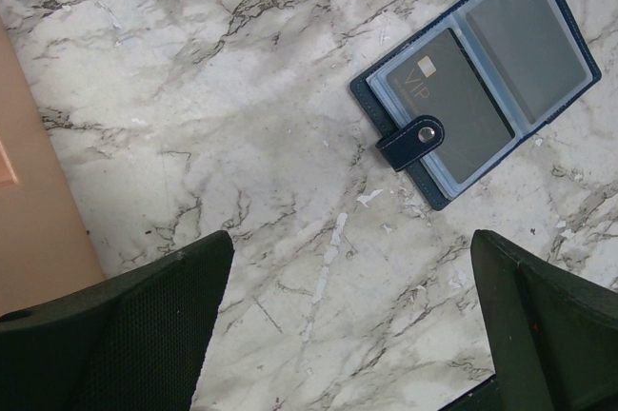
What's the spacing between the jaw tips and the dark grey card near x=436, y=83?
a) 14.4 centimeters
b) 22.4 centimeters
a) 14.4 centimeters

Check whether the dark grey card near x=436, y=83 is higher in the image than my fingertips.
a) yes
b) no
a) yes

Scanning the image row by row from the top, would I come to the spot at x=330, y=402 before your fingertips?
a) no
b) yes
a) no

